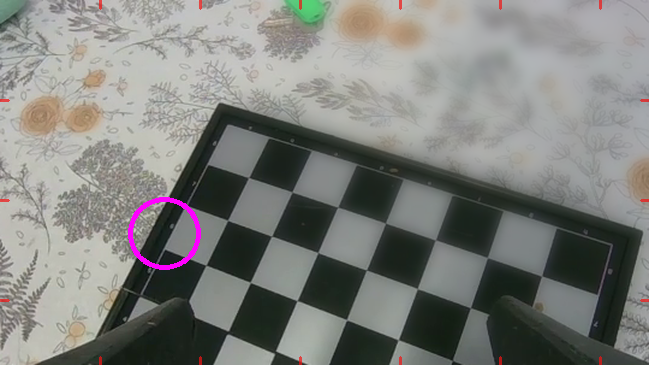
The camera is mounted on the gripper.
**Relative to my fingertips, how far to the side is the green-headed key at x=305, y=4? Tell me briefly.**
0.032 meters left, approximately.

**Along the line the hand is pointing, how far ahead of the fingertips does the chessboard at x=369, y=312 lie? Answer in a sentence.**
The chessboard at x=369, y=312 is 0.101 meters ahead.

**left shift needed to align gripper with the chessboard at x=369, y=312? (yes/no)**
no

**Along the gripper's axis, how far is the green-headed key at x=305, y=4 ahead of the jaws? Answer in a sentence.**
I'd say 0.361 meters.

